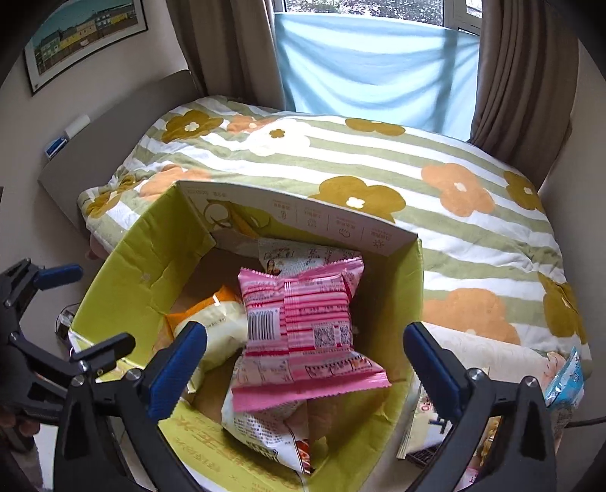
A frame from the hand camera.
Q: Find an open yellow-green cardboard box. Give the pixel, then the depth in centimetres.
A: x=128, y=273, 23.9 cm
Q: Where in the image do you see a green striped flowered quilt, and how far from the camera (in centimetres)?
A: x=417, y=182, 65.6 cm
Q: Next, the distance between the spot at pixel x=396, y=250 and the spot at pixel x=316, y=111.
A: A straight line from the spot at pixel x=396, y=250 to the spot at pixel x=316, y=111 would be 130.9 cm long.
Q: Find the pink striped packet and give the pixel.
A: x=303, y=333
Q: Point to a white printed packet.
A: x=295, y=257
Q: what is distance of the spot at pixel x=223, y=141 to the camera
A: The range from the camera to the spot at pixel x=223, y=141 is 87.4 cm.
